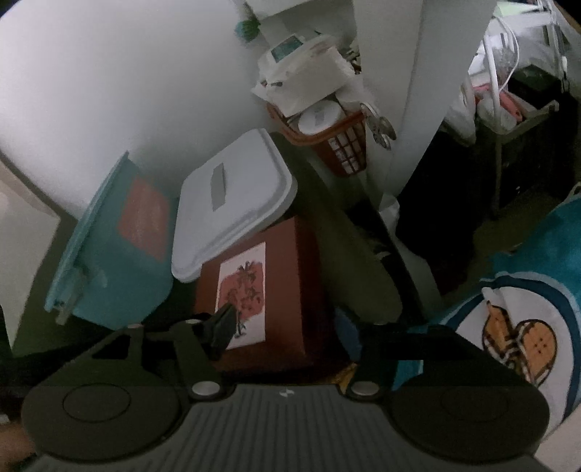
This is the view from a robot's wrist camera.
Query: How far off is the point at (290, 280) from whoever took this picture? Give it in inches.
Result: I'd say 6.8 in.
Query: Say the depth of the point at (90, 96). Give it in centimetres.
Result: Depth: 36.6 cm.
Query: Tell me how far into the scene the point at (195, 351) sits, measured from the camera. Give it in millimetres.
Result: It's 74 mm away.
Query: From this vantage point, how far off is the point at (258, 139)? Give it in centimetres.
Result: Depth: 40.8 cm.
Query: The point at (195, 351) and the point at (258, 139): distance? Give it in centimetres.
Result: Somewhere around 39.0 cm.
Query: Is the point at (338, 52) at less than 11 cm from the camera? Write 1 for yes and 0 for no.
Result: 0
